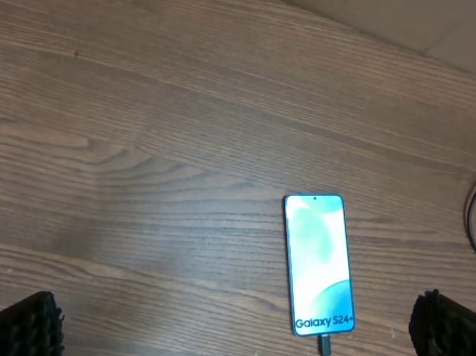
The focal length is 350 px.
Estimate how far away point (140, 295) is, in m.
0.36
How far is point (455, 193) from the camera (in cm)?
48.2
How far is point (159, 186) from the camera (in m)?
0.38
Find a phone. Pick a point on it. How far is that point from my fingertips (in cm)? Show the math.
Where the fingertips would meet: at (226, 313), depth: about 9.5 cm
Phone: at (313, 210), depth: about 41.3 cm
Forward = object depth - fingertip depth = 41.3 - 9.5 = 31.8 cm
Right of the fingertips: about 10.0 cm
Down from the fingertips: about -0.8 cm
Straight-line distance = sqrt(forward^2 + right^2 + down^2) = sqrt(31.8^2 + 10.0^2 + (-0.8)^2) = 33.3 cm
